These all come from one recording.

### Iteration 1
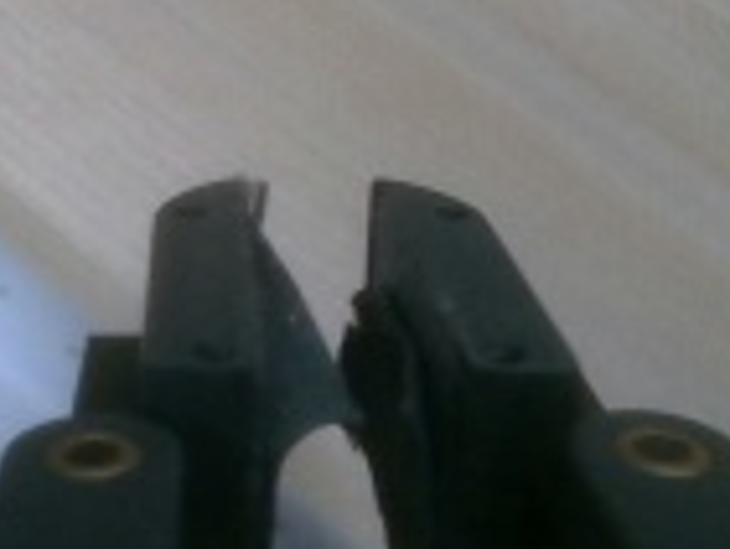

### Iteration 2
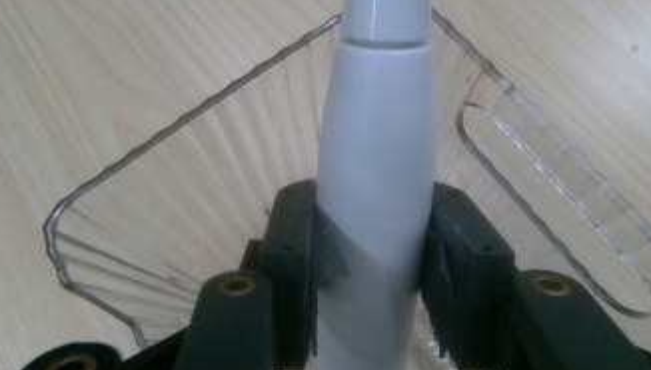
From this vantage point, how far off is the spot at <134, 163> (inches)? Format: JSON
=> {"result_in": 8.0}
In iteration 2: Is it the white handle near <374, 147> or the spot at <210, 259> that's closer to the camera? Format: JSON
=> {"result": "white handle near <374, 147>"}
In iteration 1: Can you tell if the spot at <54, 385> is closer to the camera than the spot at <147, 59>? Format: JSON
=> {"result": true}
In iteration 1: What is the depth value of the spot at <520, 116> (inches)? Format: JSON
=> {"result_in": 6.1}
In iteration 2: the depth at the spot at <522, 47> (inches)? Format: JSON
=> {"result_in": 8.9}
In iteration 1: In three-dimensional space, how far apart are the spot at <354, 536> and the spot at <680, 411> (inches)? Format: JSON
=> {"result_in": 2.1}
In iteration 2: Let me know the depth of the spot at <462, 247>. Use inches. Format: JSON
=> {"result_in": 3.0}
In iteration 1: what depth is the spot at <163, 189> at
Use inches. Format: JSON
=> {"result_in": 5.7}
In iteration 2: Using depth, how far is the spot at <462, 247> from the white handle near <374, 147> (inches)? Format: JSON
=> {"result_in": 0.9}
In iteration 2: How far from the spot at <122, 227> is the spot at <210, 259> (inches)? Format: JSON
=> {"result_in": 1.7}
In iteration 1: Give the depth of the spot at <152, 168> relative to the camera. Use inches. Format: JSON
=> {"result_in": 5.7}
